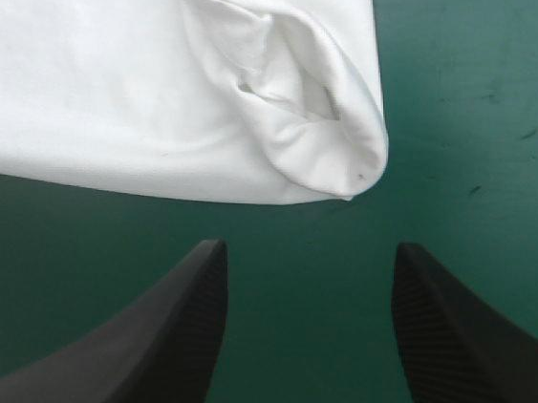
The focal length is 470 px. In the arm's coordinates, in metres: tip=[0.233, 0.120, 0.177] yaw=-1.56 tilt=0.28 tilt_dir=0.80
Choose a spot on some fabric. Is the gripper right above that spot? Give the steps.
Fabric: pixel (204, 73)
Spot straight below the gripper: (347, 195)
Error right in the image ~ -0.059 m
Error up in the image ~ 0.051 m
Image right, in the arm's axes = (cos(yaw), sin(yaw)) = (cos(-1.56), sin(-1.56)) = (0.011, -1.000)
Image up, in the arm's axes = (-sin(yaw), cos(yaw)) = (1.000, 0.011)
Move = error right * image right + error up * image up = -0.059 * (0.011, -1.000) + 0.051 * (1.000, 0.011) = (0.050, 0.060) m
Goal = tip + move = (0.233, 0.120) + (0.050, 0.060) = (0.283, 0.180) m
Length of the move = sqrt(0.050**2 + 0.060**2) = 0.078 m
Lined up (within 0.02 m)? 0.078 >= 0.02, so no
